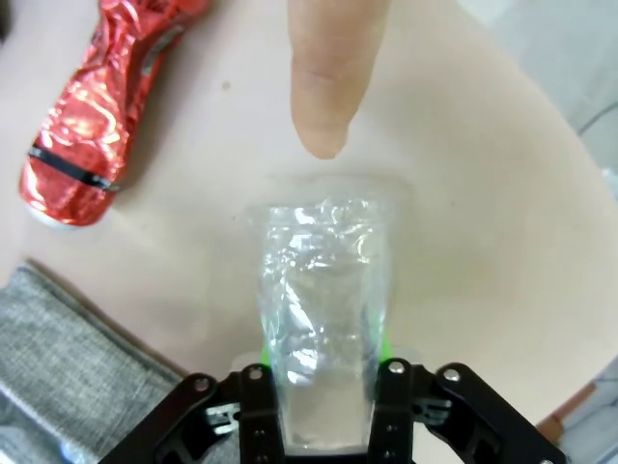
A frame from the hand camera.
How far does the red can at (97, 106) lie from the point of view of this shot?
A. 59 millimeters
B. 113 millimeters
B. 113 millimeters

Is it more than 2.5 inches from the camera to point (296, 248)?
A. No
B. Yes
B. Yes

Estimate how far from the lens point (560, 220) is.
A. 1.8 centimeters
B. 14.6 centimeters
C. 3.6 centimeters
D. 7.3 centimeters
B. 14.6 centimeters

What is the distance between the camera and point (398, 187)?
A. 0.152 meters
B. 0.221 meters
A. 0.152 meters

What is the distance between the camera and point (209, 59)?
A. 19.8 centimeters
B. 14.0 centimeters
B. 14.0 centimeters

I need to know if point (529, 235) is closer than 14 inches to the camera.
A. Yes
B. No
A. Yes

